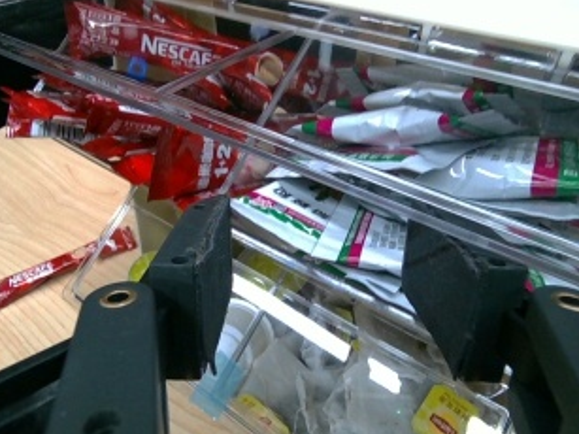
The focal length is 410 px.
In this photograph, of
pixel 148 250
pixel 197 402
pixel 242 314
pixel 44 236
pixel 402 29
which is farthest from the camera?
pixel 44 236

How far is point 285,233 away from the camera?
0.142 metres

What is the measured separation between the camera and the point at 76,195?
0.461 metres

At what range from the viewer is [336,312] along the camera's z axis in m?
0.256

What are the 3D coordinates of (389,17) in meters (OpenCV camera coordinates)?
(0.036, -0.072, 0.147)

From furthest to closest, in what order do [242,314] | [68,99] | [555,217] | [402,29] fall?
1. [242,314]
2. [68,99]
3. [402,29]
4. [555,217]

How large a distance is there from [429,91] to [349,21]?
4.1 cm

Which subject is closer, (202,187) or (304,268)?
(304,268)

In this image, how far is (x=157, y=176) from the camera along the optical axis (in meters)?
0.142

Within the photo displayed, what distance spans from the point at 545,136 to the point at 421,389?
0.150 meters

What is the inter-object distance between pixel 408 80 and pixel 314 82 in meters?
0.041

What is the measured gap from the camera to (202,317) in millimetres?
75

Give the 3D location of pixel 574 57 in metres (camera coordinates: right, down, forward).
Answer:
(0.085, -0.048, 0.122)

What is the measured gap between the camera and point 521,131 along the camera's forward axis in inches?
5.69

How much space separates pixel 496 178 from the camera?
0.437ft

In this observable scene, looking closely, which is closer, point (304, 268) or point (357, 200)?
point (304, 268)

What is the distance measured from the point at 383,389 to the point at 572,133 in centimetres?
15.7

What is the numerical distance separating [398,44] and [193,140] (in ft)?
0.275

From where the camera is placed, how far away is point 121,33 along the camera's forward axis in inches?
7.63

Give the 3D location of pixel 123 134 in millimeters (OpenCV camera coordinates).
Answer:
(-71, -35, 175)

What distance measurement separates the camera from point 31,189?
47.1cm

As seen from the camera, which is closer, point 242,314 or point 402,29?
point 402,29
